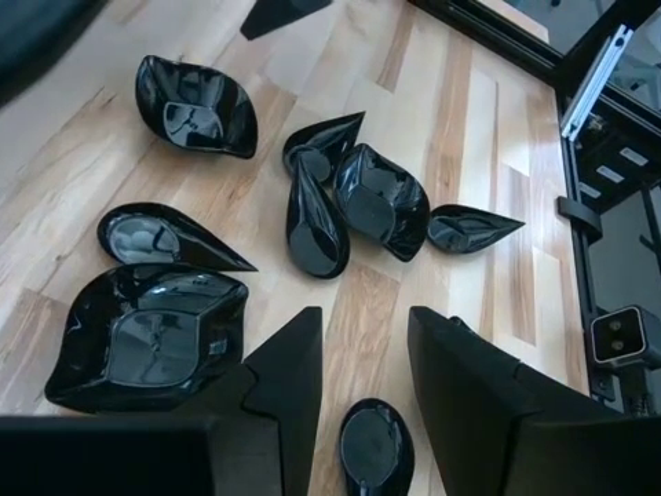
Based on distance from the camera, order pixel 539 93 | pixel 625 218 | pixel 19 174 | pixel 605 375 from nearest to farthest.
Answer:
pixel 19 174 → pixel 605 375 → pixel 539 93 → pixel 625 218

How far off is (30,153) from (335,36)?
13.18 inches

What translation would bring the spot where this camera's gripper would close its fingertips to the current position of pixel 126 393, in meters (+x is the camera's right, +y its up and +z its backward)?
(-0.110, -0.051, -0.107)

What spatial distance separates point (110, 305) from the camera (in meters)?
0.226

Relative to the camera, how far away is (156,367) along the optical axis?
8.85 inches

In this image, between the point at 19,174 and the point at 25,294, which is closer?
the point at 25,294

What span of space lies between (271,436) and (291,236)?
266 mm

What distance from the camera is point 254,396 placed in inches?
2.47

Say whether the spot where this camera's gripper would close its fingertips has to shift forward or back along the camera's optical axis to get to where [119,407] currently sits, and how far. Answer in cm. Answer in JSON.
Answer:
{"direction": "forward", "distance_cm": 10.6}

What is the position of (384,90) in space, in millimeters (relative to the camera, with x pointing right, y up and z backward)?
(58, 167, -474)

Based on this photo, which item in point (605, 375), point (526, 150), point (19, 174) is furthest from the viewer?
point (526, 150)

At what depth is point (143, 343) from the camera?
225mm

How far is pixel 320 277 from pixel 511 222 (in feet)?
0.635

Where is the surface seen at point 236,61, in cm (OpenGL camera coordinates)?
(-8.6, 17.0, -40.5)

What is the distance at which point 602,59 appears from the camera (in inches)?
22.26

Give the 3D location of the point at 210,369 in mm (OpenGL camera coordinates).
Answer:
(-65, -66, -240)

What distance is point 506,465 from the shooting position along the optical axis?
0.200 feet

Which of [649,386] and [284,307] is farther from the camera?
[649,386]

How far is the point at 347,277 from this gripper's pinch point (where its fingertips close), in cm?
21.9

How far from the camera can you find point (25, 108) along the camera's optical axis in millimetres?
296

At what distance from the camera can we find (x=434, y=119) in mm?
482

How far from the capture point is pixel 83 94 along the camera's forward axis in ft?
1.052

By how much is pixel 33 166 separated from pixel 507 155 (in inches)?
17.65

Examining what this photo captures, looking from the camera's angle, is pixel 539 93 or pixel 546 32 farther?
pixel 546 32

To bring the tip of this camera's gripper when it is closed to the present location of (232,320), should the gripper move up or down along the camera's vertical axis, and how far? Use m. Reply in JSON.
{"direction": "down", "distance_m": 0.021}

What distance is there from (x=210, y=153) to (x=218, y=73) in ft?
0.219

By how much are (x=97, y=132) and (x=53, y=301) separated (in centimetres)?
12.8
